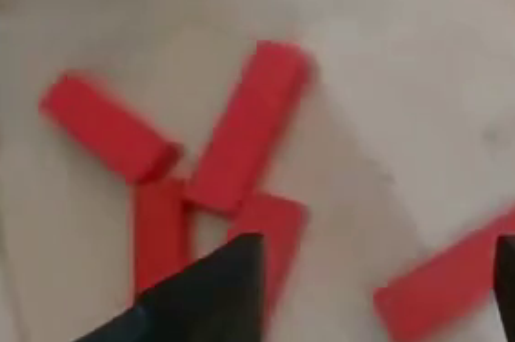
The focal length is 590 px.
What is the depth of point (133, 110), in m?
0.325
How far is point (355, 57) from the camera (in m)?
0.300
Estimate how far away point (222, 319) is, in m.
0.074
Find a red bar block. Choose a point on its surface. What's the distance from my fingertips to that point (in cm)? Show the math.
Where the fingertips would meet: at (389, 252), depth ≈ 10.9 cm
Red bar block: at (108, 130), depth ≈ 31.2 cm
Forward = object depth - fingertip depth = 31.2 - 10.9 = 20.3 cm
Right of the fingertips ≈ -13.0 cm
Down from the fingertips ≈ -3.0 cm
Total distance = √(forward² + right² + down²) = √(20.3² + (-13.0)² + (-3.0)²) = 24.3 cm
